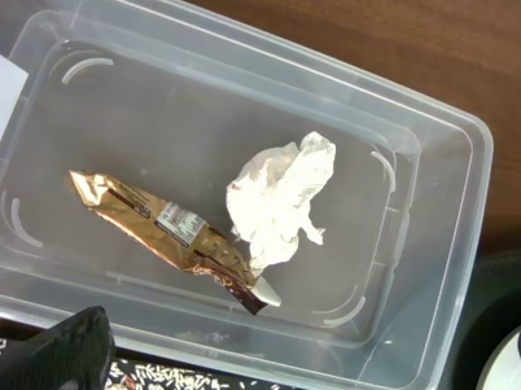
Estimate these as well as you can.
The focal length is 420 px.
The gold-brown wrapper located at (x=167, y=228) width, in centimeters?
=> 3.7 centimeters
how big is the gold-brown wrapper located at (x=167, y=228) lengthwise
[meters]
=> 0.137 meters
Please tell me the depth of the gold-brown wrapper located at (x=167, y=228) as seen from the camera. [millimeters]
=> 298 millimeters
